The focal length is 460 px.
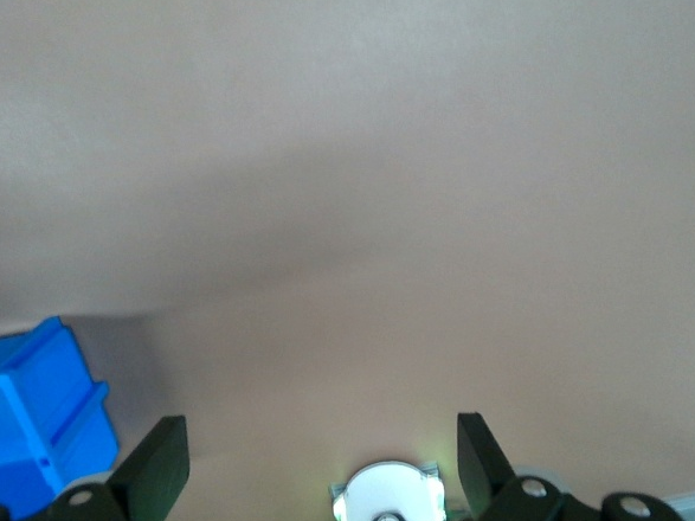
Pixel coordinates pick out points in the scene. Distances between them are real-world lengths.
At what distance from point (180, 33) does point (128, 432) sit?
589mm

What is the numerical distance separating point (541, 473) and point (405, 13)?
2.439ft

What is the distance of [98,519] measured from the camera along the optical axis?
0.319 feet

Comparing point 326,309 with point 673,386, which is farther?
point 673,386

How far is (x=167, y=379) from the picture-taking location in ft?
2.269

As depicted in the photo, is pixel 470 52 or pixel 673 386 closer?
pixel 470 52

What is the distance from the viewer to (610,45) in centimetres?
54.4

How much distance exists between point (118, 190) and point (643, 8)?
2.237ft

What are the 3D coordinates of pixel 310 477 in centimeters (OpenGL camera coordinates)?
(-6.1, -36.3, -76.7)

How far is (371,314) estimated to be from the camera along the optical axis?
2.174 feet

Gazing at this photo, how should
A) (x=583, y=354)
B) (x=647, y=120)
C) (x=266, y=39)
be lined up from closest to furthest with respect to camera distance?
(x=266, y=39) < (x=647, y=120) < (x=583, y=354)

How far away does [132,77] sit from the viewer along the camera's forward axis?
21.40 inches

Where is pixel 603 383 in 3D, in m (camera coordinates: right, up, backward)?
(0.404, -0.194, -0.716)

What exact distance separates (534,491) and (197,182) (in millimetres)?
563

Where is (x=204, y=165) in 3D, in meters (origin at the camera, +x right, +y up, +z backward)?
(-0.182, 0.121, -0.583)

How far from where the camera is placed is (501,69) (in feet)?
1.806

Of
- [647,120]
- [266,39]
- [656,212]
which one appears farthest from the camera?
[656,212]

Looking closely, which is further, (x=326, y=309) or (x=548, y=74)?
(x=326, y=309)

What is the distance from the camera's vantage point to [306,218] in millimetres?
611

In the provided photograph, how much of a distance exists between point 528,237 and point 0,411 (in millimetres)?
807

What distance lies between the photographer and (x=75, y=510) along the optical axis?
100 millimetres

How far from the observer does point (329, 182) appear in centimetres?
59.5

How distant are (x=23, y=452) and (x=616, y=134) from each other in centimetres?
97.2
